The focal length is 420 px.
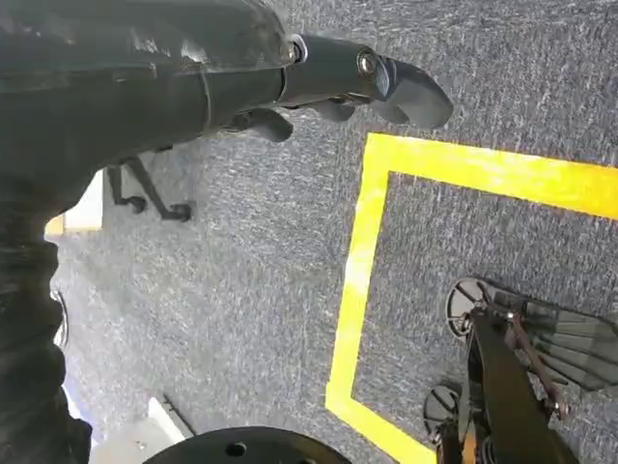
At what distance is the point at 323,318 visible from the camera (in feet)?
2.451

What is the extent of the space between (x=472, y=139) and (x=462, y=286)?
0.197 metres

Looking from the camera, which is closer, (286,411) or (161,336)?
(286,411)

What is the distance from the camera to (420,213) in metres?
0.594

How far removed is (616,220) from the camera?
1.400 feet

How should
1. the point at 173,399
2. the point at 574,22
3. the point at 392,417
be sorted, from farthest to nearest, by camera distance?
the point at 173,399 → the point at 392,417 → the point at 574,22

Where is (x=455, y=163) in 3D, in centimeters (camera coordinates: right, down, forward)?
(20.0, -9.3, 55.1)

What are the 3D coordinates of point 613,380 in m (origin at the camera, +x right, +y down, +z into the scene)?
(0.339, 0.165, 0.429)

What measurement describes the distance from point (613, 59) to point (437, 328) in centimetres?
39.5

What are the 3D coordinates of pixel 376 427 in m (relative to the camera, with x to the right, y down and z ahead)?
(0.114, 0.329, 0.685)

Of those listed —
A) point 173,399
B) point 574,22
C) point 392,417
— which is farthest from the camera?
point 173,399

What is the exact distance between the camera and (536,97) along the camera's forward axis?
47.3cm

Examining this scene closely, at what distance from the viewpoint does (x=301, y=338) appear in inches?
31.08

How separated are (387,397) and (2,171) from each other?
0.651 meters

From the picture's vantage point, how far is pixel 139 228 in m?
1.188

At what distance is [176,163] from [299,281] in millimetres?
473

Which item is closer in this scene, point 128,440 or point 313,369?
point 313,369

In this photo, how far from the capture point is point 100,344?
1.467m

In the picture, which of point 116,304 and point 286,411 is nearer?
point 286,411

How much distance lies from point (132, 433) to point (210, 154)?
85.8cm

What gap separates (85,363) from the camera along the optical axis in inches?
62.69

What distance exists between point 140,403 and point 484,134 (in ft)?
4.111

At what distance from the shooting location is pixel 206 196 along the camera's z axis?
0.960 metres
